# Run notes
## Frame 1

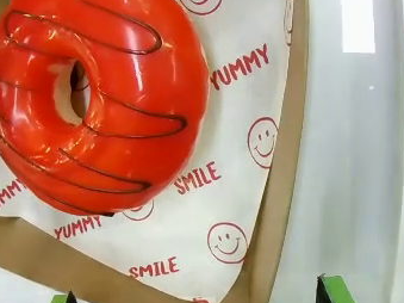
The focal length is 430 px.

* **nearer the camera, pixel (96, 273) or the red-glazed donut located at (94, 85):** red-glazed donut located at (94, 85)
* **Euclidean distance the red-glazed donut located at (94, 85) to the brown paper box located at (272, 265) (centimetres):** 8.6
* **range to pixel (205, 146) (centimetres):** 16.0
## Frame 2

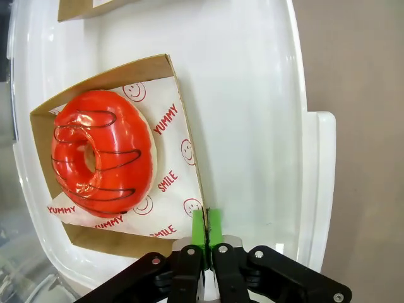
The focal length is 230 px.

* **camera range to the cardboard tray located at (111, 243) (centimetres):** 17.9
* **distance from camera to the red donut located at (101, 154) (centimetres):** 12.7
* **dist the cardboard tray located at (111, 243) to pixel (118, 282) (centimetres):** 11.2
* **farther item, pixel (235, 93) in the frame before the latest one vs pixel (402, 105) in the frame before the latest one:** pixel (235, 93) in the frame before the latest one
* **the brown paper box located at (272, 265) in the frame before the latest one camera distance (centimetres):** 14.7
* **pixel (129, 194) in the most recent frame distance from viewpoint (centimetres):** 13.8
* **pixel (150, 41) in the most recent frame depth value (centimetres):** 14.6
